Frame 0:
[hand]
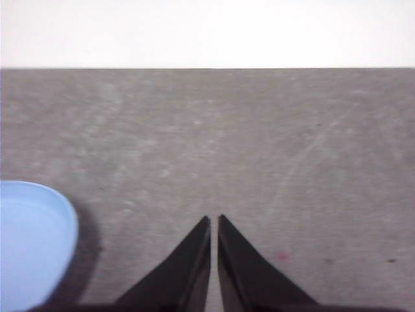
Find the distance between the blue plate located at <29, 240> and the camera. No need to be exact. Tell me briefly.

Around 0.26 metres.

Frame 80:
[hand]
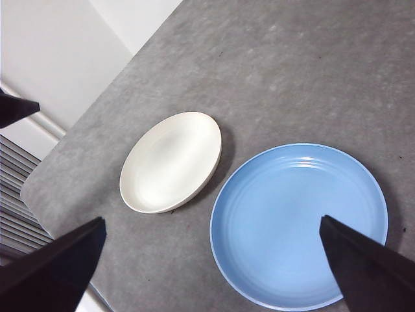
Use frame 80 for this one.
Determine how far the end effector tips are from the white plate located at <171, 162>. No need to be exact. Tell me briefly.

approx 0.39 metres

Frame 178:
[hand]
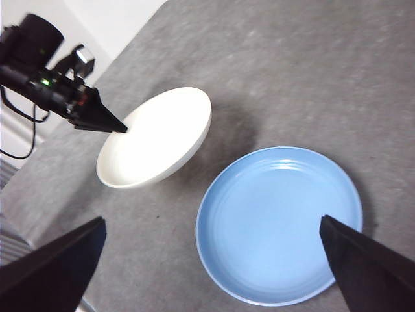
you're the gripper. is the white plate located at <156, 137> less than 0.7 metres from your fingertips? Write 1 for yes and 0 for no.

1

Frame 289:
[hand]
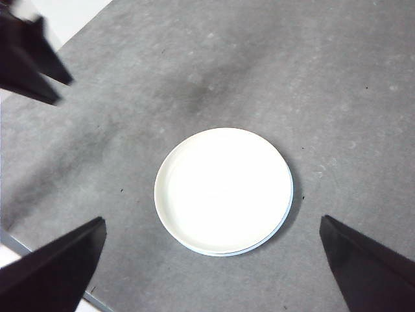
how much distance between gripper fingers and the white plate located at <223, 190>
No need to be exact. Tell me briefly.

0.33 metres, roughly.

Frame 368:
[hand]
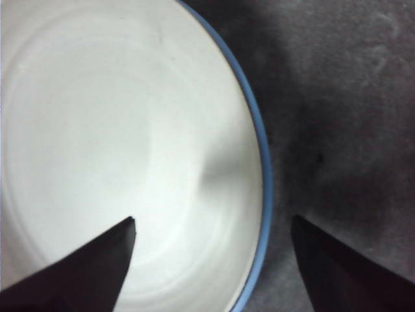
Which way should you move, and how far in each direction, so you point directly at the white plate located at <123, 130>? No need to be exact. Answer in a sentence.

It needs 0.05 metres left and 0.02 metres up.

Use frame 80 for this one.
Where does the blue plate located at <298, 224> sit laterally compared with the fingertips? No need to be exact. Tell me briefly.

About 0.10 metres right, I think.

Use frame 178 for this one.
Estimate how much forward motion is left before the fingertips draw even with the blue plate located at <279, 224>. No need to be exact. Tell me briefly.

0.20 metres in the pointing direction.

